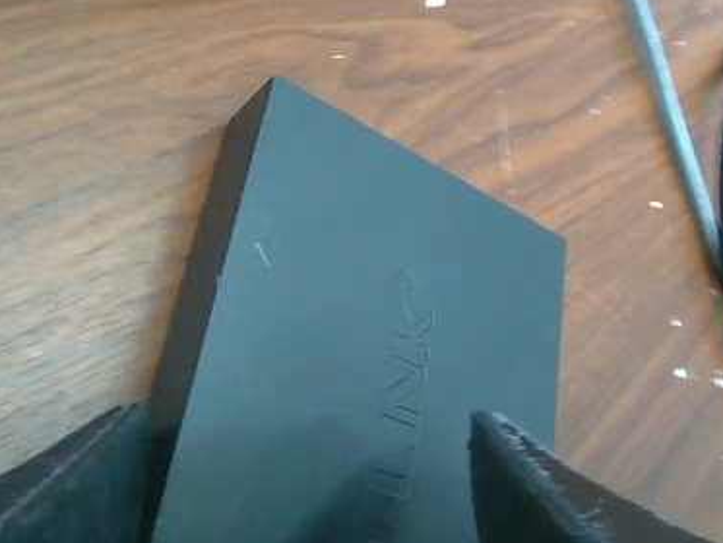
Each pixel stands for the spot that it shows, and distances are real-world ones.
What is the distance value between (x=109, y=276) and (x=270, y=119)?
0.05m

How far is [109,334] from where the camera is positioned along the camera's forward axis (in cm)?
16.2

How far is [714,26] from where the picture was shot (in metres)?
0.38

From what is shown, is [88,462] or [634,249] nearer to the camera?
[88,462]

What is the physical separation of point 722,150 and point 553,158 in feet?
0.35

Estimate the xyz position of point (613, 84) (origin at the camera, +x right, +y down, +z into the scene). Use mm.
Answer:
(101, -75, 307)

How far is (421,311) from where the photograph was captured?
0.18 m

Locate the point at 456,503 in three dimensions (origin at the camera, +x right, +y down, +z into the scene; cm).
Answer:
(2.1, 5.2, 16.9)

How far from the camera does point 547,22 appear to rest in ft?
0.96

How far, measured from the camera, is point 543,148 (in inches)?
10.56

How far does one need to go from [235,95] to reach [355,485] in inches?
4.15

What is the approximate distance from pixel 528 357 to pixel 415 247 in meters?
0.04

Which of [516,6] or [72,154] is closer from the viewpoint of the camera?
[72,154]

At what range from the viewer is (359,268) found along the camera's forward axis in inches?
6.75

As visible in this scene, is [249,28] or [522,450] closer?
[522,450]

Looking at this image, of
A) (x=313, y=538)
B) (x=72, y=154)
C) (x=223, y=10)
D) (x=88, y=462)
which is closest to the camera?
(x=88, y=462)

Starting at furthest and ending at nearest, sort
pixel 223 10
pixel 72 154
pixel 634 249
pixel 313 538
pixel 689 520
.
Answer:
1. pixel 634 249
2. pixel 689 520
3. pixel 223 10
4. pixel 72 154
5. pixel 313 538

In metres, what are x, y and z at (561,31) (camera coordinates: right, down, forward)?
(0.077, -0.092, 0.296)

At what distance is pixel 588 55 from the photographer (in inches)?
11.91

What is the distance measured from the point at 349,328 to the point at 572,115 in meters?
0.16

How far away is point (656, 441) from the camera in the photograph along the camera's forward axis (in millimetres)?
258

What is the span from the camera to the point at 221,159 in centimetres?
18.4

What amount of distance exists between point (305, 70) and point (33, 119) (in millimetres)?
78
